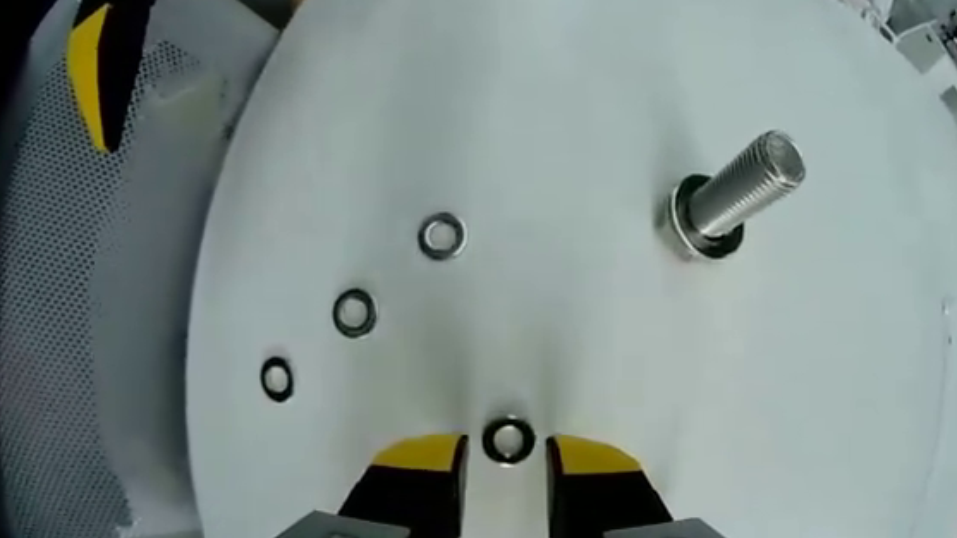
For horizontal centring in the image, the large bolt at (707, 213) has to move to the left.
The small washer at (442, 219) sits, compared with the large bolt, to the left in the photo.
